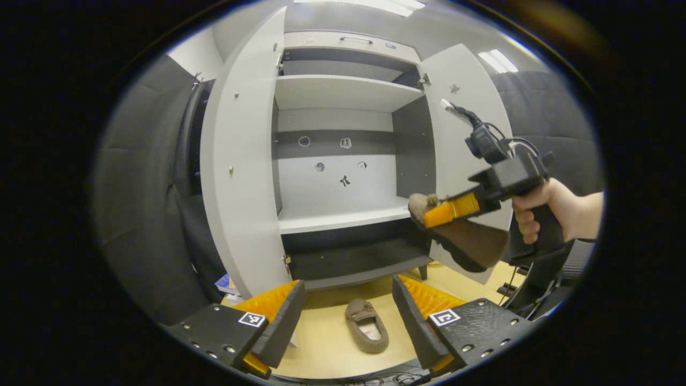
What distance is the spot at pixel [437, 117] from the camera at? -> About 43.8 cm.
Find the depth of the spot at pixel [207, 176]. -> That's 10.8 cm.
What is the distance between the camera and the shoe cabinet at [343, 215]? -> 44.7 cm or so.
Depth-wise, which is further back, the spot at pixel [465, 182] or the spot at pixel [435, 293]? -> The spot at pixel [465, 182] is the more distant one.
